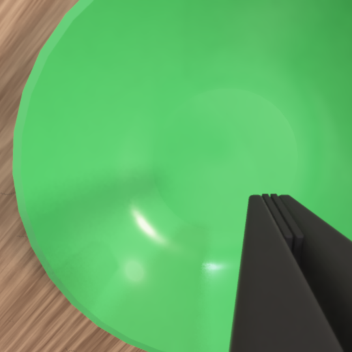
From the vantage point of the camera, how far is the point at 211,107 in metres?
0.158

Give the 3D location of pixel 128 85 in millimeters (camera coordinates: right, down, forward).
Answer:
(-22, -41, 145)

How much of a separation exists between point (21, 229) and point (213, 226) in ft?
0.343

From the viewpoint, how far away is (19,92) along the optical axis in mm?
159

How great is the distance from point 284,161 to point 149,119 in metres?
0.074

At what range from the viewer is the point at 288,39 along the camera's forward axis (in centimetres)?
13.9

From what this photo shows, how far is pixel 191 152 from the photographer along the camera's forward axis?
0.539 feet

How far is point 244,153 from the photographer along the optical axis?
165mm

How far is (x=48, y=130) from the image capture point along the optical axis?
0.428 ft

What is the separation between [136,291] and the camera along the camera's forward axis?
0.522 ft

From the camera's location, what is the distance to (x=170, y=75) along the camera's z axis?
0.151m

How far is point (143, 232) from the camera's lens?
0.555 ft

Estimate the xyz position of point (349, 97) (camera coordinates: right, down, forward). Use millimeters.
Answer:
(82, -38, 146)

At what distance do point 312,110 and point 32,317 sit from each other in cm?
19.7

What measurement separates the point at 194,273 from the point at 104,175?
0.072 m

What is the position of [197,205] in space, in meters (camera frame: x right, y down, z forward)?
(0.012, 0.016, 0.172)

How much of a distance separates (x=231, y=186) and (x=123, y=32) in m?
0.091

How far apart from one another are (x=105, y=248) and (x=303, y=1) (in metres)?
0.139
